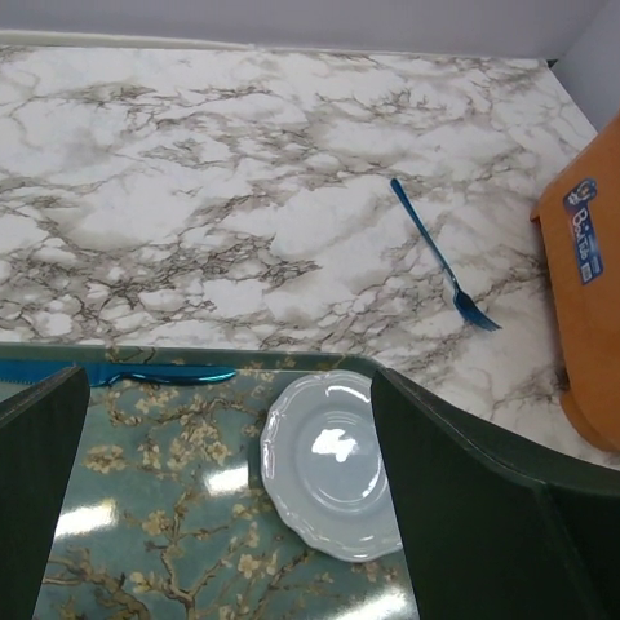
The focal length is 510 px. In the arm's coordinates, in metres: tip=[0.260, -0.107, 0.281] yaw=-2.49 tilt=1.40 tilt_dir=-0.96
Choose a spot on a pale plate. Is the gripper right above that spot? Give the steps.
Pale plate: at (322, 468)
Spot straight below the gripper: (152, 512)
Error right in the picture ≈ 0.131 m
Error up in the picture ≈ 0.038 m
Picture right, in the arm's axes = (cos(yaw), sin(yaw)) = (cos(-2.49), sin(-2.49)) = (-0.795, -0.606)
Picture up, in the arm's axes = (-sin(yaw), cos(yaw)) = (0.606, -0.795)
Move = error right × picture right + error up × picture up = 0.131 × (-0.795, -0.606) + 0.038 × (0.606, -0.795) = (-0.081, -0.110) m
New position = tip + move = (0.260, -0.107) + (-0.081, -0.110) = (0.179, -0.217) m
Distance to move = √((-0.081)² + (-0.110)²) = 0.137 m
Lined up (within 0.02 m)? 0.137 ≥ 0.02, so no
